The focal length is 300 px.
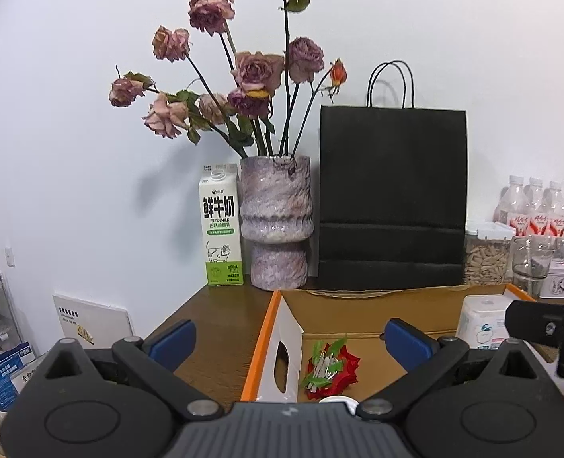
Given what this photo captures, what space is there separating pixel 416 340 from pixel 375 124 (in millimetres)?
431

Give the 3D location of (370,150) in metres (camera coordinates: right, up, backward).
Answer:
(0.146, 0.132, -0.467)

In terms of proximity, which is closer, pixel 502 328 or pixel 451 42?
pixel 502 328

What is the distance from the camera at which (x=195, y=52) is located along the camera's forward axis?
593 millimetres

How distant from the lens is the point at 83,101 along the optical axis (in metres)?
0.692

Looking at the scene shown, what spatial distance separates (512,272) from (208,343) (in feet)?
1.779

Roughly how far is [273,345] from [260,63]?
35.6 centimetres

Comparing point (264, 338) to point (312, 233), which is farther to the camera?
point (312, 233)

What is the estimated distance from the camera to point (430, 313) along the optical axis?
0.351 meters

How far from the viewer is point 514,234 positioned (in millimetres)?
419

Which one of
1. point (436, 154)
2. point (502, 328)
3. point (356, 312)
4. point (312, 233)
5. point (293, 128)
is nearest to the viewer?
point (502, 328)

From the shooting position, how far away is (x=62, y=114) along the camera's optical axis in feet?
2.357

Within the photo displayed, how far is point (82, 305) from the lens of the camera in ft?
2.759

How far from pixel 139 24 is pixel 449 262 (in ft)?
3.085

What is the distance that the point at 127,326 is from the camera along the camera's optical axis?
80.5cm

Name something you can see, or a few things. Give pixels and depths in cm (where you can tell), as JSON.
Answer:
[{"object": "milk carton", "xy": [220, 228], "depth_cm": 55.8}, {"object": "small white round lid", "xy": [335, 400]}, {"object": "white plastic container", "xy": [481, 318], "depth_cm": 24.9}, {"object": "orange-rimmed cardboard box", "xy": [260, 347], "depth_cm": 24.1}, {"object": "black paper bag", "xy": [393, 196], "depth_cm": 46.9}]

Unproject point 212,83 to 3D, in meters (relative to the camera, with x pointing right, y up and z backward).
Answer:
(-0.158, 0.329, -0.602)

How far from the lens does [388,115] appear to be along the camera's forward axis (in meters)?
0.451
